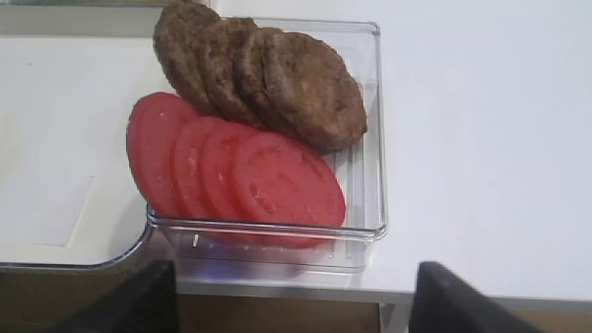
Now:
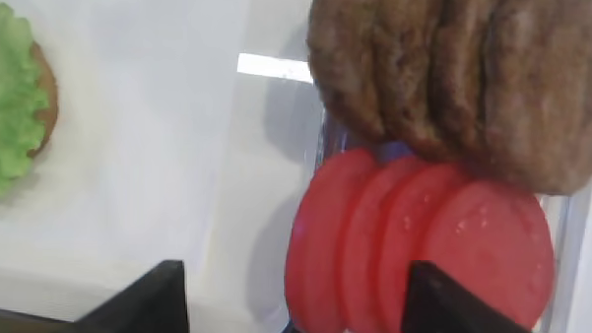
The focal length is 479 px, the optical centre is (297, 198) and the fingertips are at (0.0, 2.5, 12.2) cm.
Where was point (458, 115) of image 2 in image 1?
[248, 81]
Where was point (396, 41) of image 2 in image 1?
[207, 45]
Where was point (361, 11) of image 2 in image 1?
[187, 32]
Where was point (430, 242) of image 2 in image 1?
[241, 159]
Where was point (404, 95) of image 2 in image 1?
[215, 70]
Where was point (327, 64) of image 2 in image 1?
[164, 44]
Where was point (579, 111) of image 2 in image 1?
[331, 100]
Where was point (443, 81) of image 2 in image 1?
[239, 66]
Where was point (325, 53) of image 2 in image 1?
[162, 39]
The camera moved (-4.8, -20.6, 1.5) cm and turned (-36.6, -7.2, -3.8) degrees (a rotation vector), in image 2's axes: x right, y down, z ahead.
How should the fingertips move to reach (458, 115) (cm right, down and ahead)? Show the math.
Match in image 1: (248, 81)
Lens distortion: small
Corrected for the turn = (248, 81) rotated by (36.6, 7.2, 3.8) degrees = (327, -380)
Parallax in y = -380 − 115 = -495 px
Pixels from centre = -380 − 198 = -578 px
Depth = (focal length × move down − pixels from centre × move ahead) / parallax = (479 × (-20.6) − (-578) × 1.5) / (-495) = (-9867.4 − (-867)) / (-495) = -9000.4 / (-495) = 18.2 cm
Right of the camera = (x − centre x) × depth / focal length = (458 − 297) × 18.2 / 479 = 6.1 cm
Down from the camera = (y − centre y) × depth / focal length = (115 − 198) × 18.2 / 479 = -3.2 cm
From the fingertips = (right, down, depth) − fingertips = (6.1, -3.2, 18.2) − (0.0, 2.5, 12.2) = (6.1, -5.7, 6.0) cm
Would the fingertips close on that exact spot? no
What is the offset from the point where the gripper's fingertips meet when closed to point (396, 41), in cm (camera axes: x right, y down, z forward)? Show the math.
Match in image 1: (207, 45)
Lens distortion: small
Corrected for the turn = (207, 45) rotated by (36.6, 7.2, 3.8) degrees = (265, -467)
Parallax in y = -467 − 41 = -508 px
Pixels from centre = -467 − 198 = -665 px
Depth = (focal length × move down − pixels from centre × move ahead) / parallax = (479 × (-20.6) − (-665) × 1.5) / (-508) = (-9867.4 − (-997.5)) / (-508) = -8869.9 / (-508) = 17.5 cm
Right of the camera = (x − centre x) × depth / focal length = (396 − 297) × 17.5 / 479 = 3.6 cm
Down from the camera = (y − centre y) × depth / focal length = (41 − 198) × 17.5 / 479 = -5.7 cm
From the fingertips = (right, down, depth) − fingertips = (3.6, -5.7, 17.5) − (0.0, 2.5, 12.2) = (3.6, -8.2, 5.3) cm
Would the fingertips close on that exact spot? no
